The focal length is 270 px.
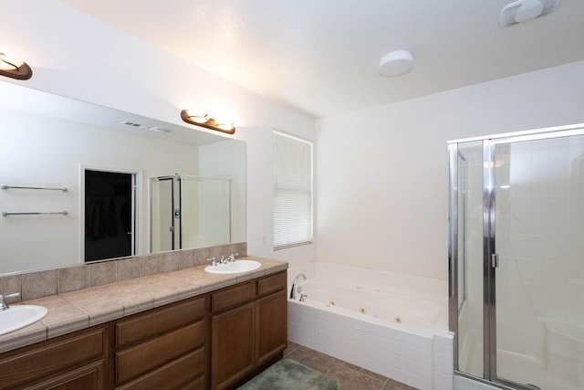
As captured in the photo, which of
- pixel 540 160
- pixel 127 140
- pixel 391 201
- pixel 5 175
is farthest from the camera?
pixel 391 201

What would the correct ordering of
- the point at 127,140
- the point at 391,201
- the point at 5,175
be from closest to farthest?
1. the point at 5,175
2. the point at 127,140
3. the point at 391,201

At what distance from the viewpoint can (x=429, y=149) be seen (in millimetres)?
3102

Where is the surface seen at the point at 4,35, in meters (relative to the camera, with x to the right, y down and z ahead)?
(-1.56, -0.86, 1.49)

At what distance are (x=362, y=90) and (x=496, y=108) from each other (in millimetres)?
1319

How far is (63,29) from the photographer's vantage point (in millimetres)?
1677

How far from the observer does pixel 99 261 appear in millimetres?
1813

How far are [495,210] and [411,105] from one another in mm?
1523

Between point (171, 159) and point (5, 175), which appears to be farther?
point (171, 159)

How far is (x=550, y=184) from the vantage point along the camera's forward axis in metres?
2.36

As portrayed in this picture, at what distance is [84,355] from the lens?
1.29 m

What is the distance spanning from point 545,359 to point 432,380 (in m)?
0.96

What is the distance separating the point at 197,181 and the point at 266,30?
53.8 inches

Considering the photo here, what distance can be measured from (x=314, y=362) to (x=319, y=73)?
8.77ft

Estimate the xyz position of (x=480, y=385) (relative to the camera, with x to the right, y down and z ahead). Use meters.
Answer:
(1.40, 1.42, 2.04)

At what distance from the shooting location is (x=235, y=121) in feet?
9.23

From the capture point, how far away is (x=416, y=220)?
10.4 ft

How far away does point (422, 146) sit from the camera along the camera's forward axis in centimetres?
314

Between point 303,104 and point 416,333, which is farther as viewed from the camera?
point 303,104

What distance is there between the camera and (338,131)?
12.4 ft

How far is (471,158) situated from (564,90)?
110 centimetres

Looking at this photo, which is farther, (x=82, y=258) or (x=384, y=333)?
(x=384, y=333)

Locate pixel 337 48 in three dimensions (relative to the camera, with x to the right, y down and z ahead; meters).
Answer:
(0.36, -1.15, 2.16)
